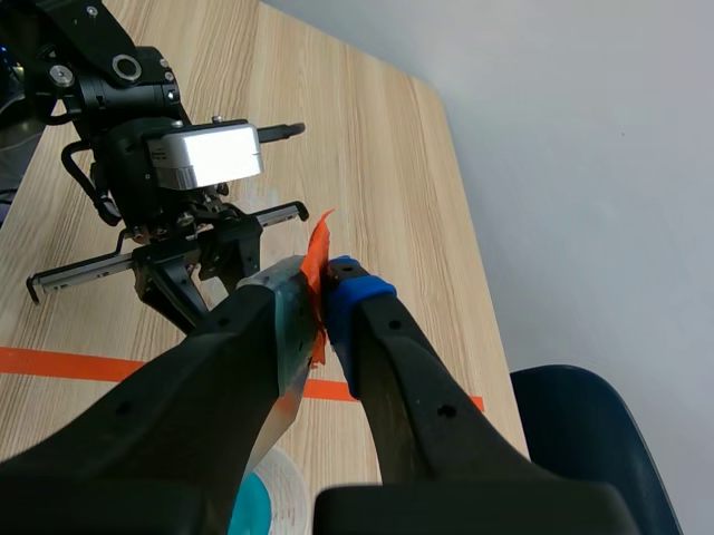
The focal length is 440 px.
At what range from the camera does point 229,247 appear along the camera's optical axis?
25.7cm

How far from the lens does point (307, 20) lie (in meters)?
0.860

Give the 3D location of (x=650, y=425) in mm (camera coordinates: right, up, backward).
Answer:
(772, -432, -1157)

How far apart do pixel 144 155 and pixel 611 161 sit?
87.9cm

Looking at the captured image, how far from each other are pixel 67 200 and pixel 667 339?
3.874ft

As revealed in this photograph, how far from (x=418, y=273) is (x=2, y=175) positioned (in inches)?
19.37

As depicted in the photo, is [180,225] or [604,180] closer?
[180,225]

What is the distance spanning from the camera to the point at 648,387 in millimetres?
1098

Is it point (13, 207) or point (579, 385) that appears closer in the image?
point (13, 207)

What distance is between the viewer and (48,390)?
1.124 feet

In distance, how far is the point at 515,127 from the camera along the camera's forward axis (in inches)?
35.56

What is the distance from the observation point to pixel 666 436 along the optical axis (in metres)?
1.152

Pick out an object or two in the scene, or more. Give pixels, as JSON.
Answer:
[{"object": "beaker", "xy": [266, 497]}]

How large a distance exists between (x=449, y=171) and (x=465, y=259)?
192 mm

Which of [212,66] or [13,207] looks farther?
[212,66]

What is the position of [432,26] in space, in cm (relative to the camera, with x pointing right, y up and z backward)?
(13.4, 46.9, -85.0)

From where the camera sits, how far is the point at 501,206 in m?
1.025

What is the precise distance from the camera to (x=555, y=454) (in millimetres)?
604
